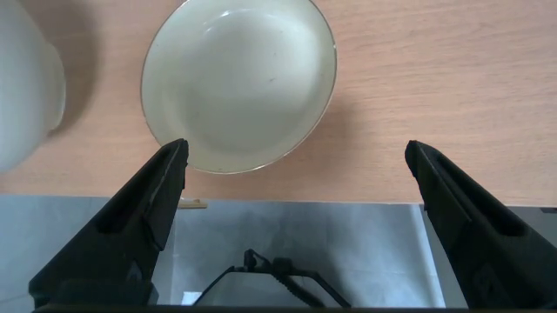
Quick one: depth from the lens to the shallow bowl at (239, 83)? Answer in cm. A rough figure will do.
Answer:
26
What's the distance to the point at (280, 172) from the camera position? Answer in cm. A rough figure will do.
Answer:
24
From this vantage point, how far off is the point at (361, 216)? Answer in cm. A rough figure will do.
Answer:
93
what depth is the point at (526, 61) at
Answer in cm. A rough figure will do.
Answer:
22
